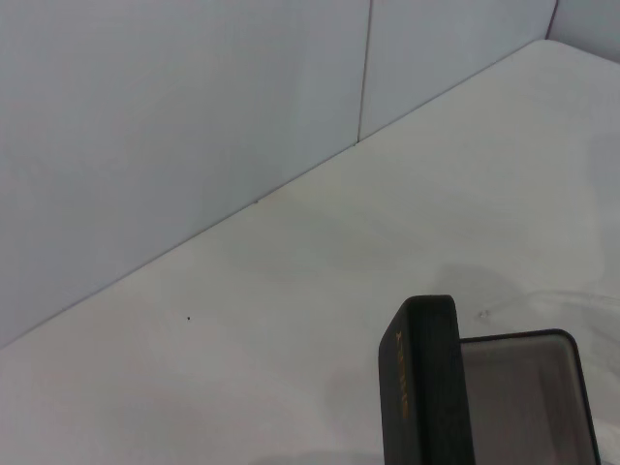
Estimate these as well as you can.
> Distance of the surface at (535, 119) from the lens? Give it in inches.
26.3 in.
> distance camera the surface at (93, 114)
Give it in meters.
0.411 m.
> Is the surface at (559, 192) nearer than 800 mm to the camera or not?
Yes.
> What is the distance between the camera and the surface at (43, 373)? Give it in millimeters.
467 mm.
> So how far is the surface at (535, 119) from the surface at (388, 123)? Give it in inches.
6.5 in.
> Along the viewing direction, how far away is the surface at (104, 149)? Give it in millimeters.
434 mm.
